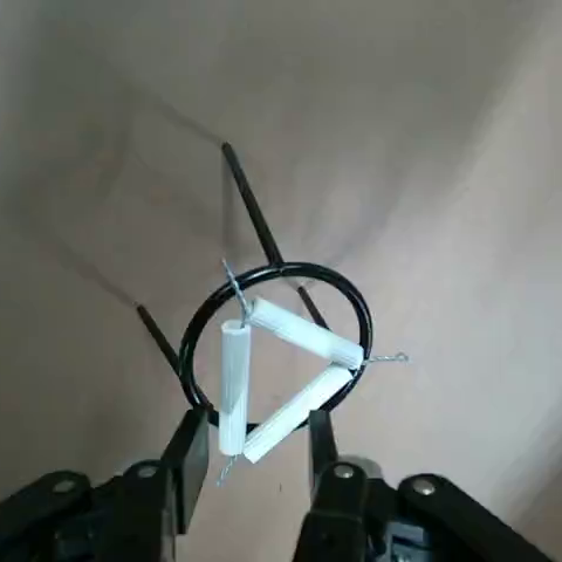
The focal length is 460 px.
State the up/down offset of the white clay triangle at pixel (294, 334) from the gripper's pointing line in the end effector's frame. Answer in centimeters.
Roughly 3.5 cm up.
Do we move right or left to line up with the white clay triangle at pixel (294, 334)?
I'd say right.
